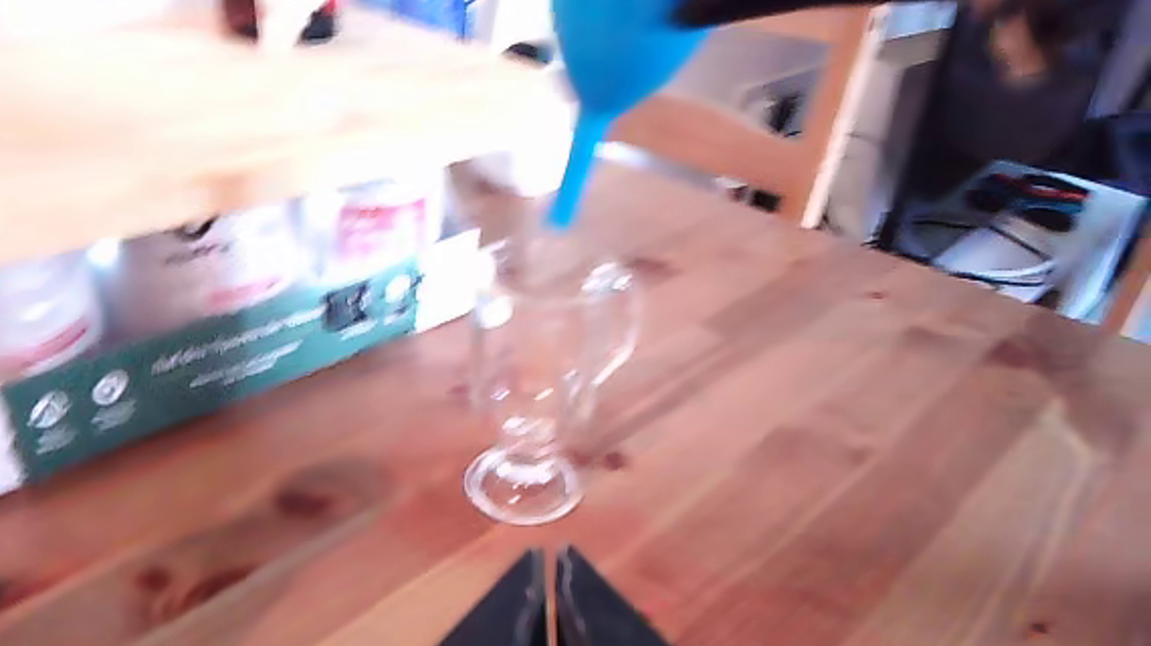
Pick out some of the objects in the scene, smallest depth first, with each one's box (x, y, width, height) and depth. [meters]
- clear glass mug: [464, 234, 178, 291], 0.361 m
- white can: [105, 204, 198, 135], 0.438 m
- white can: [301, 170, 147, 115], 0.493 m
- wooden chair: [610, 6, 276, 222], 0.901 m

